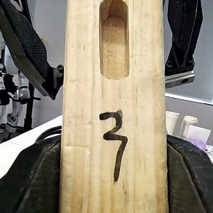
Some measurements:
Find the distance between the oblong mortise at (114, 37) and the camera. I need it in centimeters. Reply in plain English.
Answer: It's about 9.5 cm away.
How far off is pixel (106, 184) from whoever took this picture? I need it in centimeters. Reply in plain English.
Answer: It's 7.4 cm away.
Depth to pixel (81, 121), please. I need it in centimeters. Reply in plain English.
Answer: Looks like 8.0 cm.
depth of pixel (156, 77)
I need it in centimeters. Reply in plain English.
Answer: 8.2 cm from the camera.
